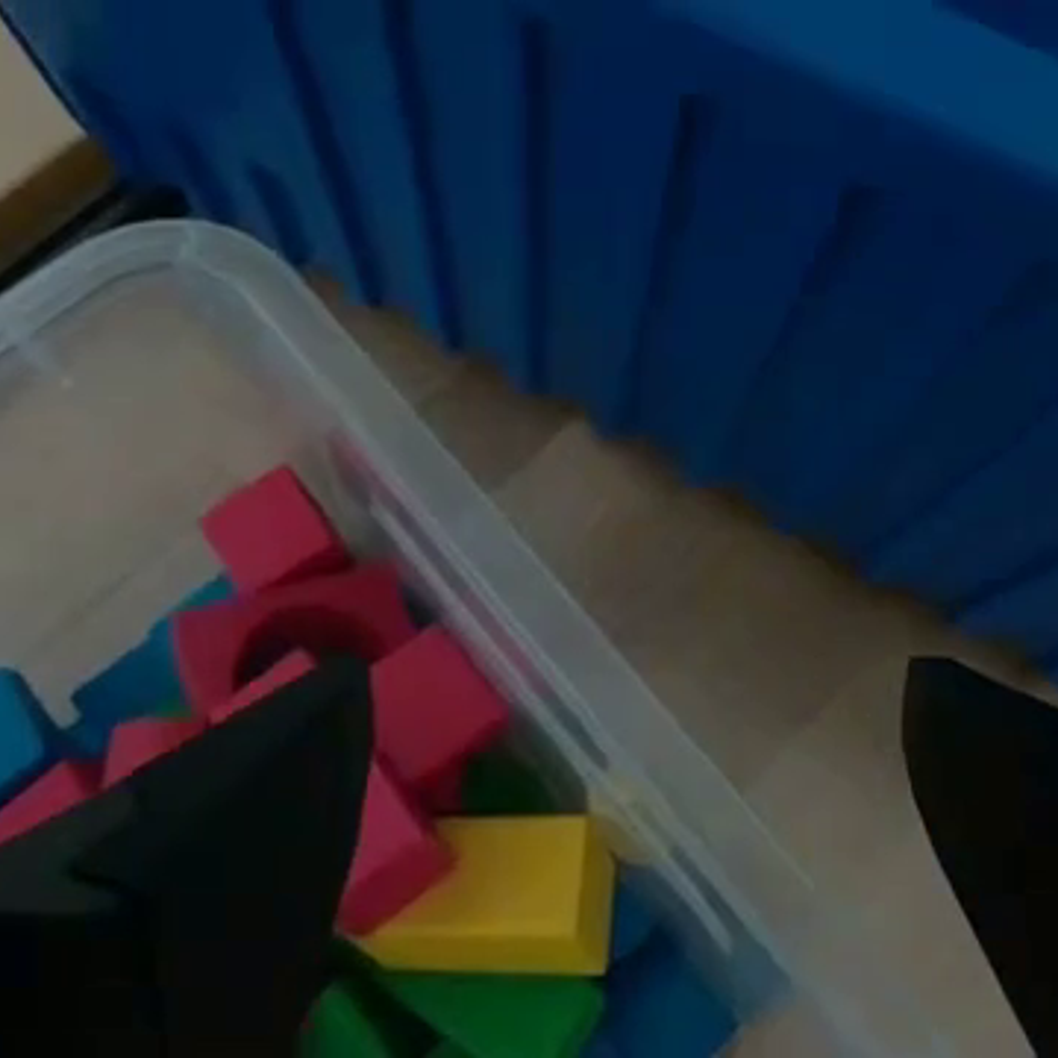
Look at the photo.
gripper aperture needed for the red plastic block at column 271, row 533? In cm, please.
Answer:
around 3.0 centimeters
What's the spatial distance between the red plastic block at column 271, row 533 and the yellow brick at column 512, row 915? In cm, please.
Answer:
around 12.1 centimeters
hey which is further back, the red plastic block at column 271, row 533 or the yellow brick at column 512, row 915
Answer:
the red plastic block
